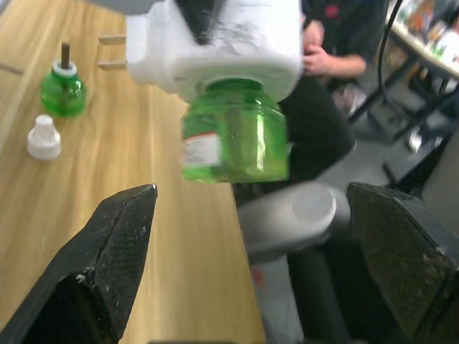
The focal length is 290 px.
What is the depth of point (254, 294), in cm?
28.0
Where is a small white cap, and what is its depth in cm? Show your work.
Position in the image: (44, 137)
Endpoints: (44, 115), (44, 160)
Size in the image = 160 - 115 = 45 px
True size ~ 4.3 cm
Depth = focal length * true size / size in the image = 290 * 4.3 / 45 = 27.7 cm
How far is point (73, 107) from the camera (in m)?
0.313
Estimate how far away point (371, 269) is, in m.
0.079
